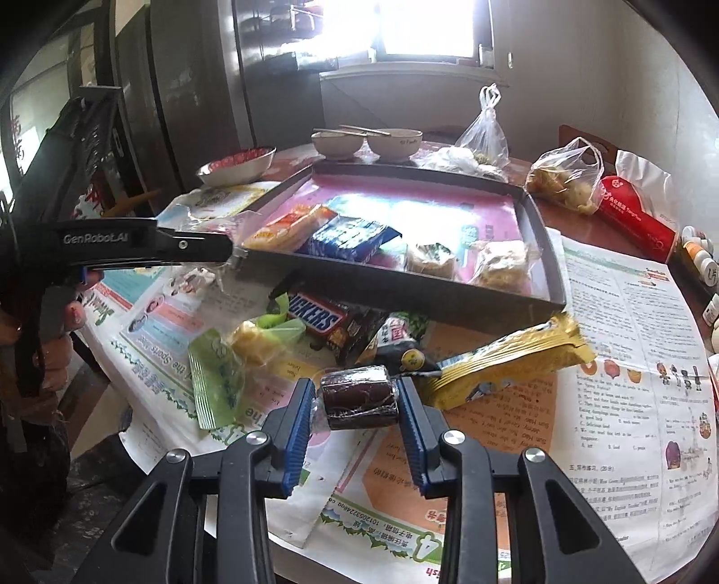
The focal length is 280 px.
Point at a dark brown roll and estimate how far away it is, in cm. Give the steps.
Location: (358, 398)
Opposite edges: (323, 403), (396, 393)
Apparent size = √((396 - 323)² + (403 - 393)²) = 74 px
Real size ≈ 3.0 cm
Distance from the camera = focal length × real size / apparent size = 280 × 3.0 / 74 = 11.4 cm
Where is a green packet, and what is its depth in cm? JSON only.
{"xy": [218, 369], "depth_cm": 17.3}
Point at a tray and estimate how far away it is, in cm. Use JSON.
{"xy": [490, 311], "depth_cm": 16.6}
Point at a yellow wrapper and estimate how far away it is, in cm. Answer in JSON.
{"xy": [525, 356], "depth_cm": 12.3}
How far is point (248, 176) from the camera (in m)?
0.440
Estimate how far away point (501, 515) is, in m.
0.098
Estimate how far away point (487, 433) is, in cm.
13.3
